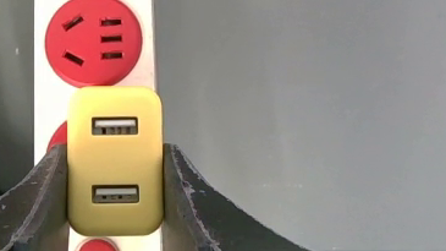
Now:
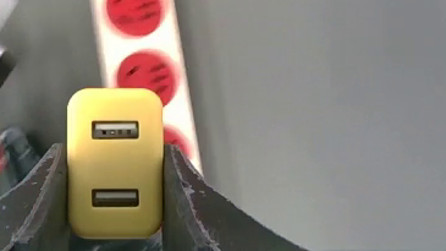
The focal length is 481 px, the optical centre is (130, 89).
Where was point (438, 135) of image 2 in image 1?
[417, 112]
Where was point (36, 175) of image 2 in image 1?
on the gripper
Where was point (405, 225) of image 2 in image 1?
[368, 211]
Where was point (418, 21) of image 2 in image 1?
out of view
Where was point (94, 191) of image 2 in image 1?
moved
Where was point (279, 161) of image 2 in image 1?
[234, 137]
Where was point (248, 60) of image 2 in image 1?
[205, 12]
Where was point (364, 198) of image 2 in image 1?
[328, 182]
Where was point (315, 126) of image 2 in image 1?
[280, 98]
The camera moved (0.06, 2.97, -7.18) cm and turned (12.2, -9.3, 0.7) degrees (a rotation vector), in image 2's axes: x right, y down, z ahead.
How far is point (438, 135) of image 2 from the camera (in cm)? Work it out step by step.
Match in image 1: (417, 112)
Lens distortion: small
Corrected for the turn = (417, 112) rotated by (-12.2, 9.3, -0.7) degrees = (550, 223)
Parallax in x = 550 − 438 = 112 px
Pixels from centre = 550 − 130 = 420 px
Depth = (focal length × move right − pixels from centre × move ahead) / parallax = (481 × 0.06 − 420 × (-7.18)) / 112 = (28.86 − (-3015.6)) / 112 = 3044.46 / 112 = 27.2 cm
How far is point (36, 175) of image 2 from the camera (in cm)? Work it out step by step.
Match in image 1: it moves with the camera, so can't triangulate
Depth by eye ≈ 11.4 cm
